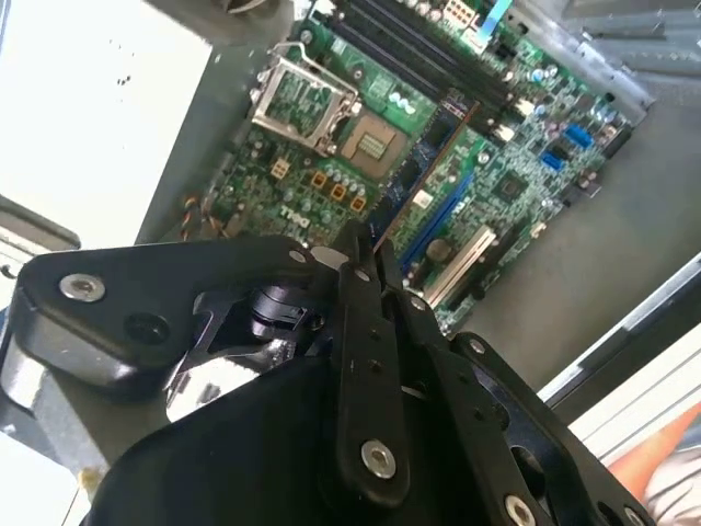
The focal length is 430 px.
<question>Order the spot at pixel <98, 349> and the spot at pixel <523, 201> by distance to the camera: which is closest?</question>
<answer>The spot at pixel <98, 349></answer>
<question>Is the spot at pixel <606, 237> further away from the camera than the spot at pixel <49, 185>? Reply YES or NO.</question>
<answer>YES</answer>
<question>how far away is the spot at pixel <179, 208> from the camera in this shot
Round it.</question>
<answer>11 inches</answer>
<question>Estimate the real-world distance between the spot at pixel <49, 185> and the spot at pixel <606, 237>. Round it.</question>
<answer>13 inches</answer>
<question>Verify: the spot at pixel <642, 39> has smaller depth from the camera than the spot at pixel <470, 457>. Reply YES or NO.</question>
<answer>NO</answer>
